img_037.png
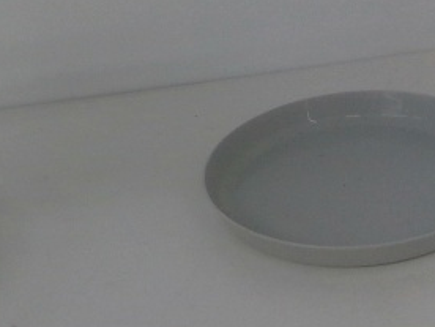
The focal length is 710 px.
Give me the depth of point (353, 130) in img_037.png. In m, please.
~0.501 metres
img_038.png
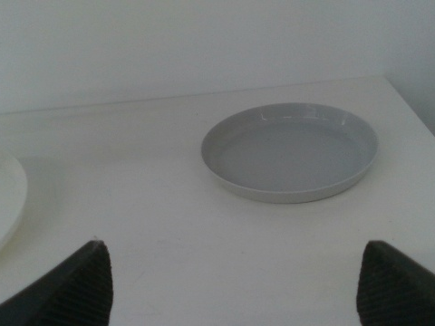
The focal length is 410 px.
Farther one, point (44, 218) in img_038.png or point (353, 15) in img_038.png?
point (353, 15) in img_038.png
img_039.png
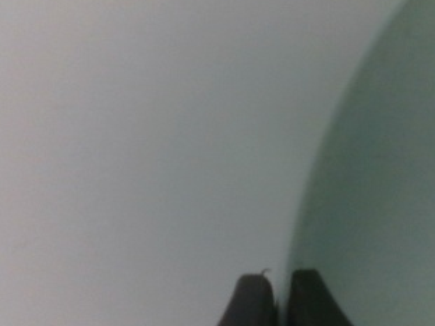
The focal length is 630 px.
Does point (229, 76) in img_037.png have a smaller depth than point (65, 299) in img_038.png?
nope
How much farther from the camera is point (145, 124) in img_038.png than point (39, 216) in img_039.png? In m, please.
0.377 metres
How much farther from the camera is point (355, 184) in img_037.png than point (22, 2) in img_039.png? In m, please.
0.275 metres
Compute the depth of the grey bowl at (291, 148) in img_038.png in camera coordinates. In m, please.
~0.457 metres
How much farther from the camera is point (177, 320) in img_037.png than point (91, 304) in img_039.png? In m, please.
0.187 metres
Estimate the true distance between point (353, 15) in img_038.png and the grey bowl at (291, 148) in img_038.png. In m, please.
~0.234 metres
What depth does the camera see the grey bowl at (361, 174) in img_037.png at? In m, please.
~0.452 metres
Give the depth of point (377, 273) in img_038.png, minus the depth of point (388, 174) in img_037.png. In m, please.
-0.342 metres
